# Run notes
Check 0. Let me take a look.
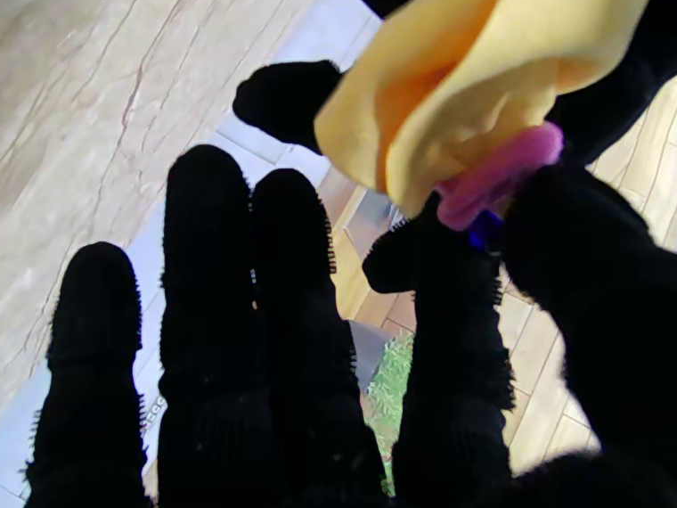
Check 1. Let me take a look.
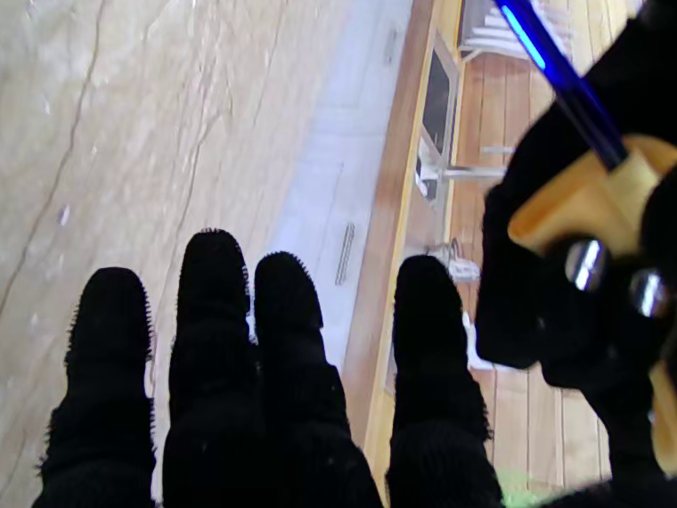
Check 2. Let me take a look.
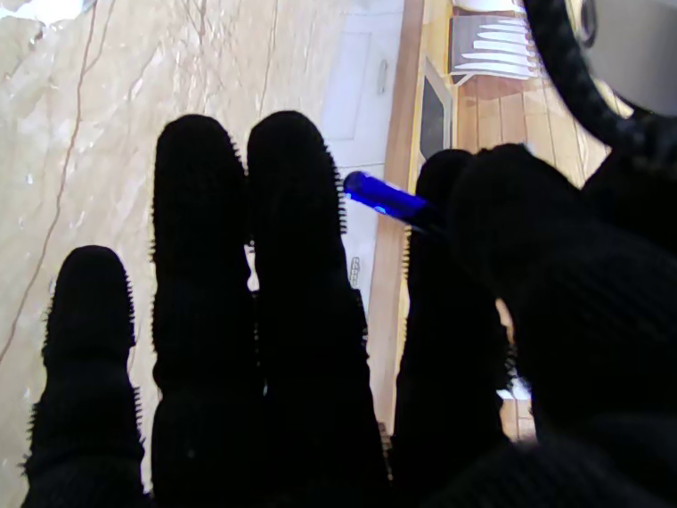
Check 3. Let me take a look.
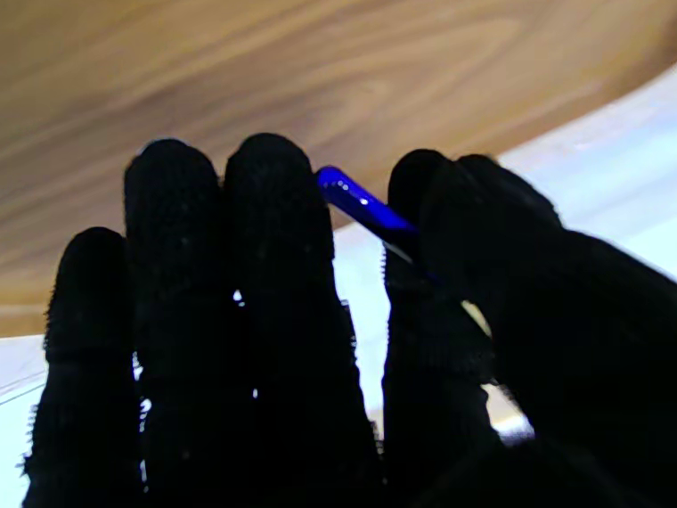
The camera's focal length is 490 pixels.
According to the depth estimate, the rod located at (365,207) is 110 mm from the camera.
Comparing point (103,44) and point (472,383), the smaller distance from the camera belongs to point (103,44).
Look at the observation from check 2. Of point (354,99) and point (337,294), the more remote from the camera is point (354,99).
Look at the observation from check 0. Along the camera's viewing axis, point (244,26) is 371 mm out.
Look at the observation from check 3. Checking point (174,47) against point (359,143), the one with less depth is point (174,47).
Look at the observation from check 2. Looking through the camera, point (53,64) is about 183 mm away.
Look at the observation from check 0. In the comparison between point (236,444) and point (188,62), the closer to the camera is point (236,444).
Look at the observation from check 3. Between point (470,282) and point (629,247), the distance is 349 mm.
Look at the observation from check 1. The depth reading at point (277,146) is 514 mm.
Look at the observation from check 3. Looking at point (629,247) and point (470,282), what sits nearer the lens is point (470,282).
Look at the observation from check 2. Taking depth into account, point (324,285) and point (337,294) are 3 mm apart.
